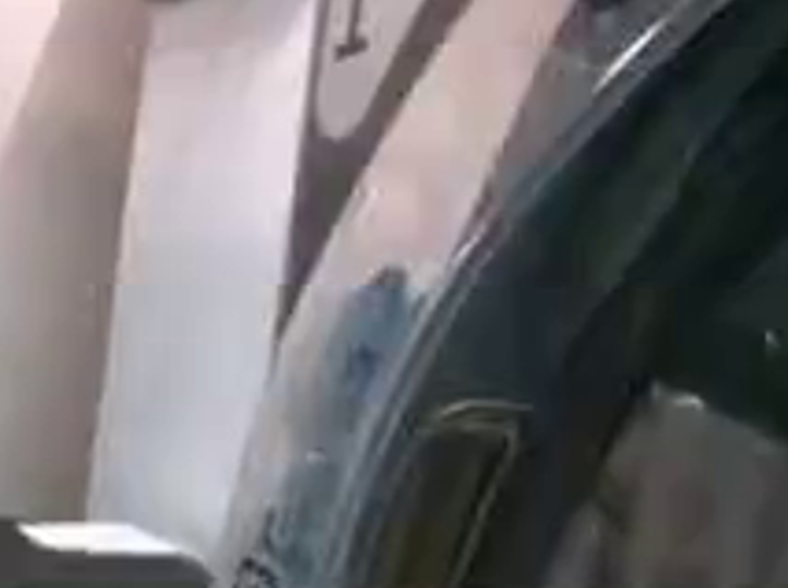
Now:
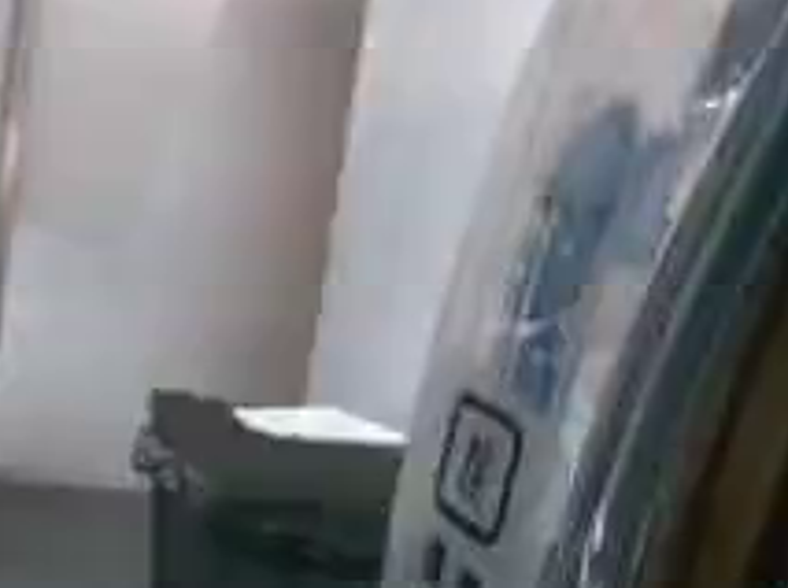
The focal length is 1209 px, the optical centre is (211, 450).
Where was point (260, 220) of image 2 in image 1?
[38, 340]
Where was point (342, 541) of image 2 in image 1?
out of view
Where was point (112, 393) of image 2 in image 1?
out of view
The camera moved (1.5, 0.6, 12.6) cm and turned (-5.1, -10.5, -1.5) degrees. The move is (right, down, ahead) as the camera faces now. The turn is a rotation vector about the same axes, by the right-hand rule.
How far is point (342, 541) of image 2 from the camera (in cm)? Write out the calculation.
In image 1: out of view, so can't triangulate
Depth ≈ 146.3 cm
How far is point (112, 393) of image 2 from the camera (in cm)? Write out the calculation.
In image 1: out of view, so can't triangulate
Depth ≈ 324.8 cm
